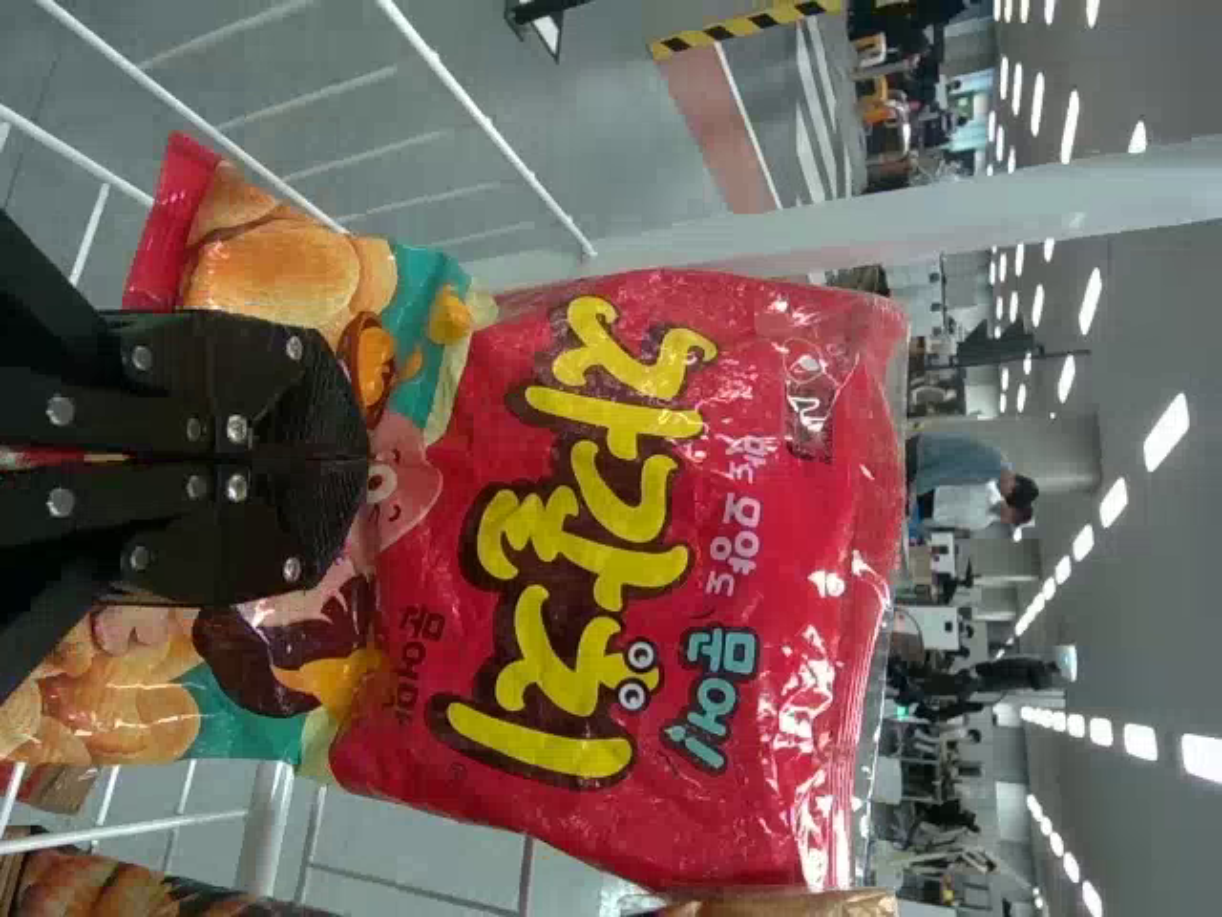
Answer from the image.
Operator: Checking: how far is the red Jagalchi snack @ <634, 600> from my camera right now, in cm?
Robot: 17.6 cm from the camera.
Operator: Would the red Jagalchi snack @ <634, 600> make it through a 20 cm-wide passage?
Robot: Yes.
